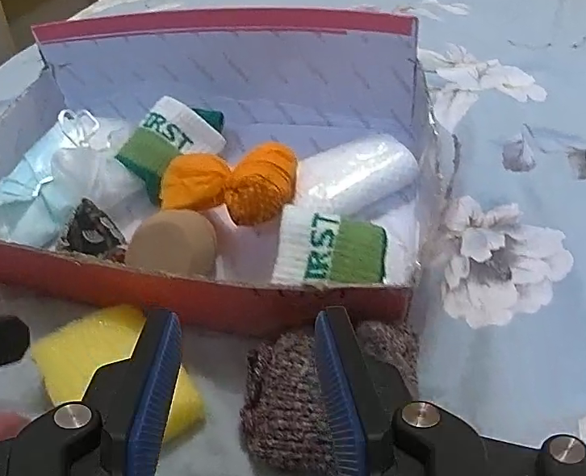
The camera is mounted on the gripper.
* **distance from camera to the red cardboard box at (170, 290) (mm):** 213
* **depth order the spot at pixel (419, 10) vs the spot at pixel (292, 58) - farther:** spot at pixel (419, 10)
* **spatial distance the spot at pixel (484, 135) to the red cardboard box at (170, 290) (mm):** 215
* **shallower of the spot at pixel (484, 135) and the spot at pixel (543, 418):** spot at pixel (543, 418)
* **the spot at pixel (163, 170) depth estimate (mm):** 279
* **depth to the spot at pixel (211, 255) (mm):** 231
